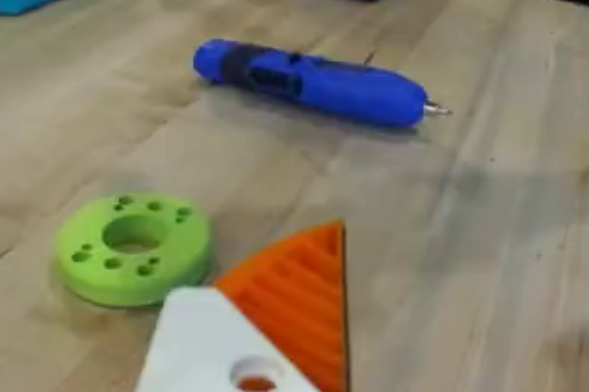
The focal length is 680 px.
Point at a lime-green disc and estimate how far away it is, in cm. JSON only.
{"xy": [132, 240], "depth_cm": 42.4}
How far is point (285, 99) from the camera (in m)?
0.610
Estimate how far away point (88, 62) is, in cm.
62.8
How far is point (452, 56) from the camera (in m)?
0.737
